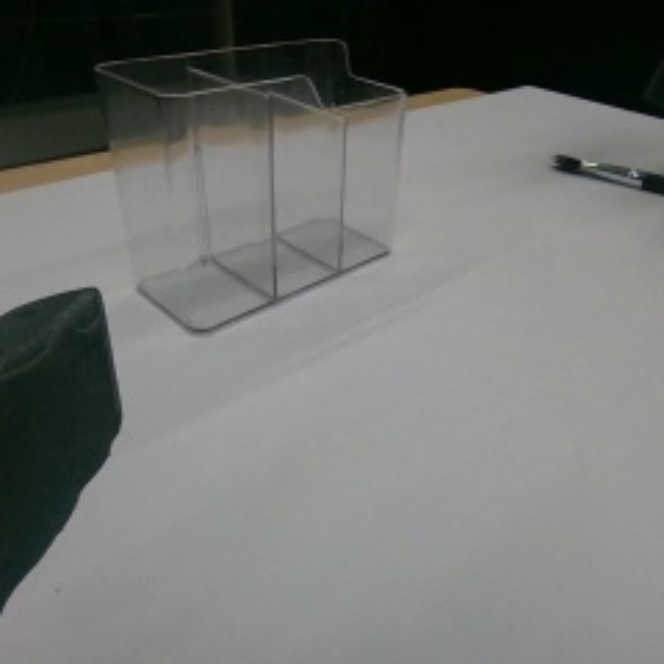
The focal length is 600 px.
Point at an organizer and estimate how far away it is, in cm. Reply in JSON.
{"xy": [255, 136], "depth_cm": 23.5}
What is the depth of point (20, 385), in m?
0.07
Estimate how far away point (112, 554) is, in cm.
17.1
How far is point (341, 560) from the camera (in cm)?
17.4
